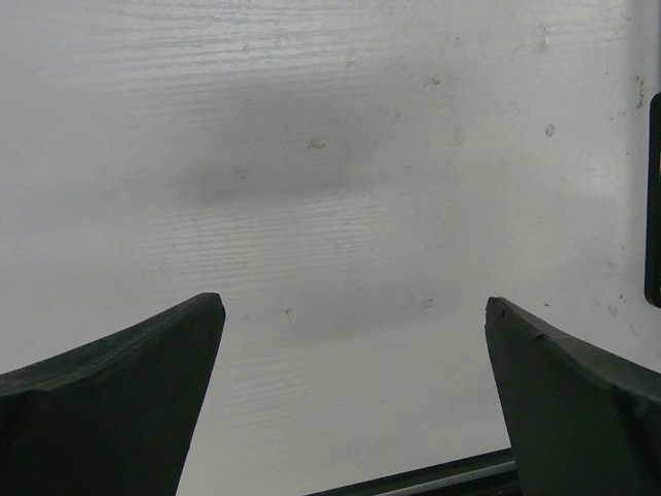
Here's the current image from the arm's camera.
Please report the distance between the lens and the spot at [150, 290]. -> ~25cm
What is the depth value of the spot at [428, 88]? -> ~24cm
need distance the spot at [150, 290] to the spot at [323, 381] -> ~12cm
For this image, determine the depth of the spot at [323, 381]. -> ~29cm
